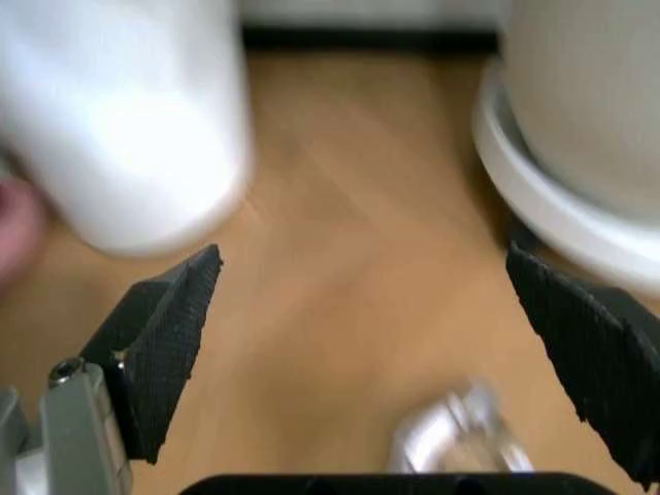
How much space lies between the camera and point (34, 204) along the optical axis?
0.533 m

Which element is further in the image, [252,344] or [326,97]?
[326,97]

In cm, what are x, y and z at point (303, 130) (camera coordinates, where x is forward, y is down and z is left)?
(61.9, -16.5, 4.3)

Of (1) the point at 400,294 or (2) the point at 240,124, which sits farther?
(2) the point at 240,124

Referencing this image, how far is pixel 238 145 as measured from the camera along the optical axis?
0.544 meters

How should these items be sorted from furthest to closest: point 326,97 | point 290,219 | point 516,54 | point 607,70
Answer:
point 326,97 > point 290,219 > point 516,54 > point 607,70

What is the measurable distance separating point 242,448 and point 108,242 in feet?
1.044

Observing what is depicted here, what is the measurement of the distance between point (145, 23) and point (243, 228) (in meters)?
0.233

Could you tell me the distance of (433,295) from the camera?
45.0cm

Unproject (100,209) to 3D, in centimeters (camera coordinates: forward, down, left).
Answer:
(47.8, -4.2, 32.8)

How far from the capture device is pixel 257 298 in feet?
1.502

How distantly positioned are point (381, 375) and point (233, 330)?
0.639 feet

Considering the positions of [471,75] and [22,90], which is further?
[471,75]

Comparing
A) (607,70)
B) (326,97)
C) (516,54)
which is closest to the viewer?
(607,70)

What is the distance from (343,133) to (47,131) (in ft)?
1.414

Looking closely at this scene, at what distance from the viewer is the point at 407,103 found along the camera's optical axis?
645 mm

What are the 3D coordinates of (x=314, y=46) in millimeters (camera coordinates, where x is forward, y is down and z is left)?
(743, -339, 29)

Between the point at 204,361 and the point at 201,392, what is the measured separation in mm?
29

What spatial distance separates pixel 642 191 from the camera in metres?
0.378

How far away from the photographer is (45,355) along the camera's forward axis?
43.1cm

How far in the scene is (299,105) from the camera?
653mm

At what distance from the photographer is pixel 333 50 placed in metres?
0.740

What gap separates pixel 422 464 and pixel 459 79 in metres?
0.572
